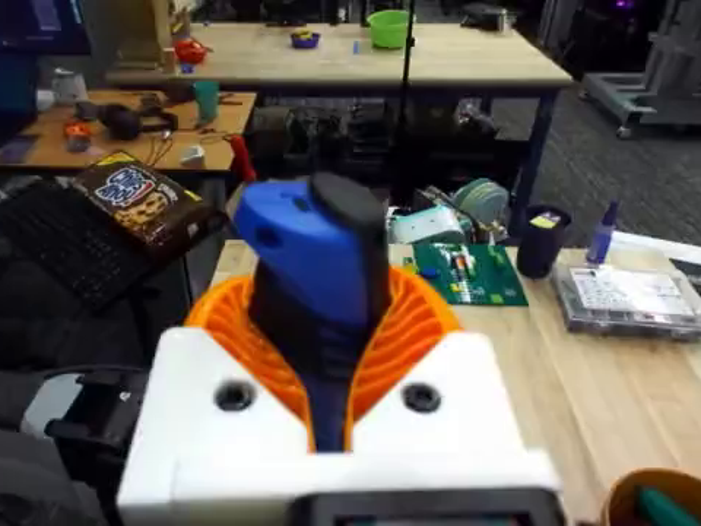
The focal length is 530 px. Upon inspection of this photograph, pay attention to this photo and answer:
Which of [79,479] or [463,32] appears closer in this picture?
[79,479]

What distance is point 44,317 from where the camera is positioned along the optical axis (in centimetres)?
222.2

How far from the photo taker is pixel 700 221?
287.8cm

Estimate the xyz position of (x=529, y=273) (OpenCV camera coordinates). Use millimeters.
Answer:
(302, 18, 933)

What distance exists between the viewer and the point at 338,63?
2.44 m

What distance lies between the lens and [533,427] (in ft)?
2.22

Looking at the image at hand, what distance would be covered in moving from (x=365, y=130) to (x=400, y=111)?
0.98 meters

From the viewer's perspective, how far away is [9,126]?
1.73 metres

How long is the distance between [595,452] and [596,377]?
12.6cm

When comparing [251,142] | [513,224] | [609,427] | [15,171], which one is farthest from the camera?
[251,142]

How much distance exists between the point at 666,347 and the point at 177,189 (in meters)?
0.85

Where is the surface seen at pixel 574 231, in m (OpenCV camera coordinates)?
(1.119, -0.159, 2.769)

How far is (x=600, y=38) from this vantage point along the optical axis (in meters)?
4.85

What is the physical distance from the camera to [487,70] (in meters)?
2.34

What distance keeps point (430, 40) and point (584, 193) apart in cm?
122.9

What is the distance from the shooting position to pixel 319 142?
3.15m

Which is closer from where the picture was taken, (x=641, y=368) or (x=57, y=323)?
(x=641, y=368)
